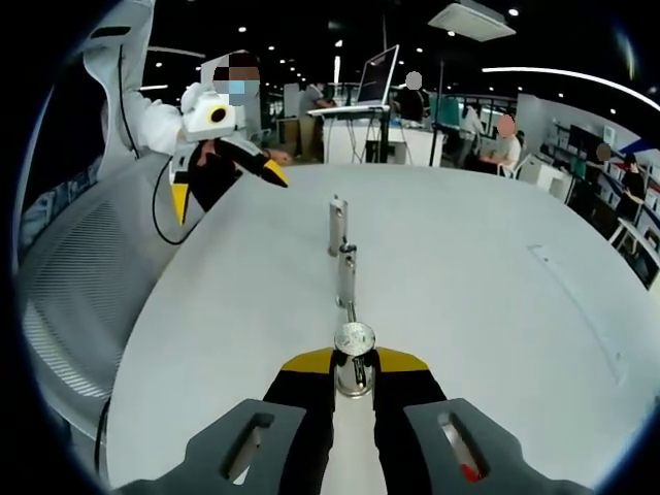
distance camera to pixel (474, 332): 17 cm
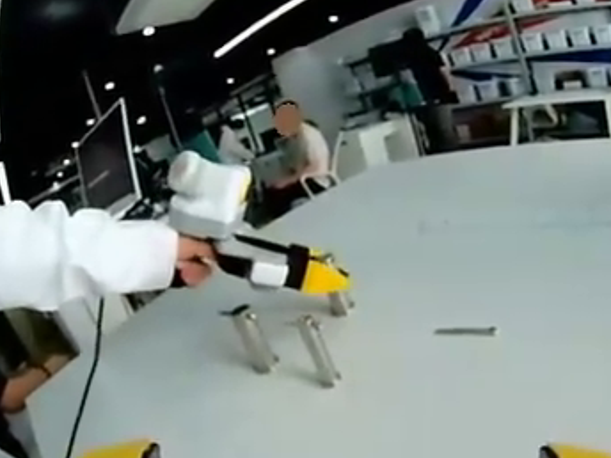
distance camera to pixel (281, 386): 30 cm
